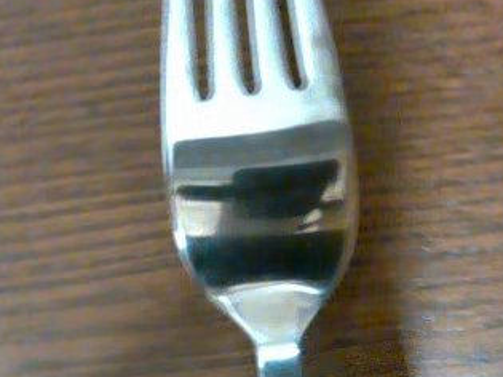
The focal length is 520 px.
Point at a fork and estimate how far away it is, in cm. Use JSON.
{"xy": [254, 144], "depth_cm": 7.2}
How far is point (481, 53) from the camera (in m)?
0.086
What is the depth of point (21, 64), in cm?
8.7
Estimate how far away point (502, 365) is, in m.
0.094
